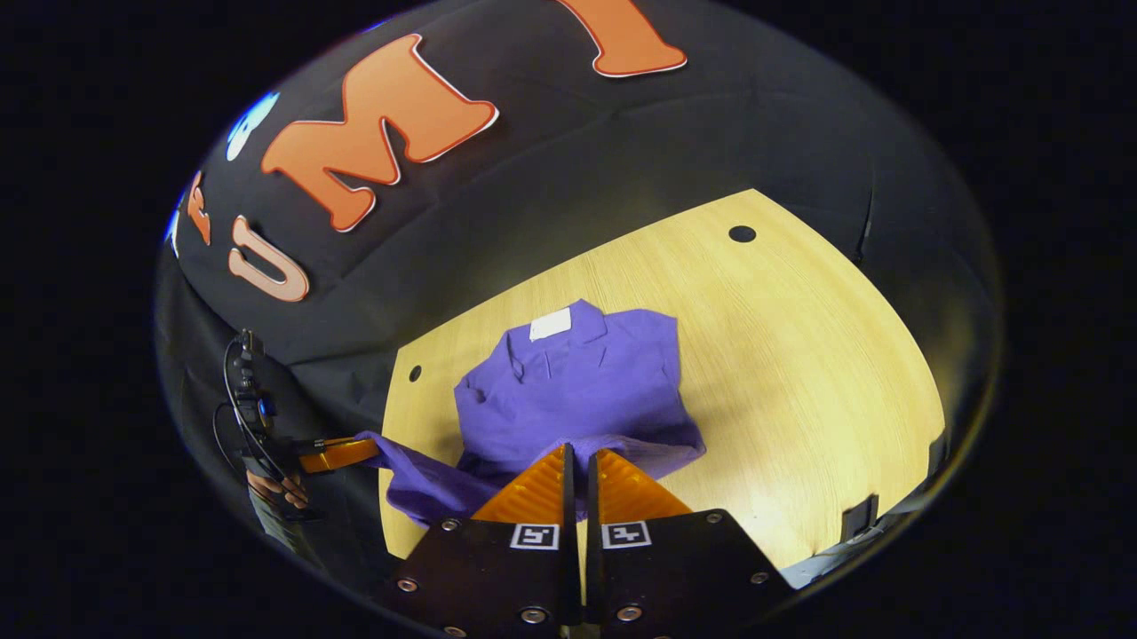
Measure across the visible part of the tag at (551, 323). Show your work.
Real span: about 8.1 cm
Edges: (529, 332), (570, 317)
Apparent span = sqrt((570 - 529)^2 + (332 - 317)^2) = 44 px
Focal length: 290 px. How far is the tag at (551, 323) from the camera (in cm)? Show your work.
Distance from the camera = focal length * real span / apparent span = 290 * 8.1 / 44 = 53.4 cm
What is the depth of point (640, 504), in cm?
8.6
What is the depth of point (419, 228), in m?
0.433
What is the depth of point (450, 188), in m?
0.379
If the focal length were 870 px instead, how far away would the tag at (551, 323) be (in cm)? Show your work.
Distance from the camera = focal length * real span / apparent span = 870 * 8.1 / 44 = 160.2 cm
